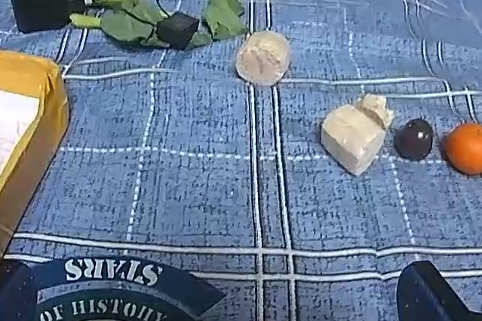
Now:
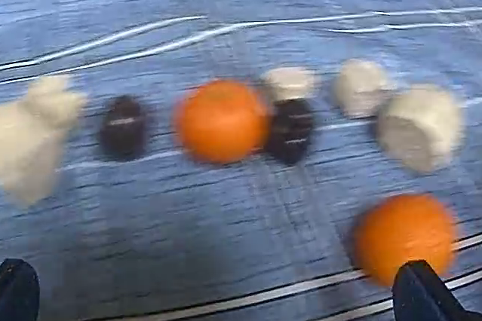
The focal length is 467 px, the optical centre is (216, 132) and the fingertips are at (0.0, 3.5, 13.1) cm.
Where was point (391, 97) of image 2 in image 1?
out of view
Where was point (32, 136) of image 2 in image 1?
[372, 130]
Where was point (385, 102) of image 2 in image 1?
out of view
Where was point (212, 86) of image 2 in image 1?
[472, 125]
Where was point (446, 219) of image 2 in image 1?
out of view
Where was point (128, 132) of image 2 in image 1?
[422, 143]
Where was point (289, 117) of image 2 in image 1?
out of view
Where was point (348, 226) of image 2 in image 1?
out of view
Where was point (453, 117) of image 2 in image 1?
out of view
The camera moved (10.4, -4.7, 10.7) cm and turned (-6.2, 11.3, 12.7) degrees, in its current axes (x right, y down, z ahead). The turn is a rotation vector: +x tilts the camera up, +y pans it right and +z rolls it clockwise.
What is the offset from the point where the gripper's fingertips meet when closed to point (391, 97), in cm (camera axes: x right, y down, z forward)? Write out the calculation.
In image 1: out of view, so can't triangulate
Depth by eye ≈ 19.4 cm
Right of the camera ≈ 7.7 cm
Down from the camera ≈ -1.6 cm
From the fingertips = (right, down, depth) − fingertips = (7.7, -1.6, 19.4) − (0.0, 3.5, 13.1) = (7.7, -5.1, 6.3) cm
If I closed now, would that point be between the fingertips? no
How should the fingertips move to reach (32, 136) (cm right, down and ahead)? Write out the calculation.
In image 1: (372, 130)
Lens distortion: too large to triangulate
Depth by eye ≈ 16.9 cm
Right of the camera ≈ -7.1 cm
Down from the camera ≈ 0.1 cm
From the fingertips = (right, down, depth) − fingertips = (-7.1, 0.1, 16.9) − (0.0, 3.5, 13.1) = (-7.1, -3.4, 3.8) cm
If I closed now, would that point be between the fingertips? no
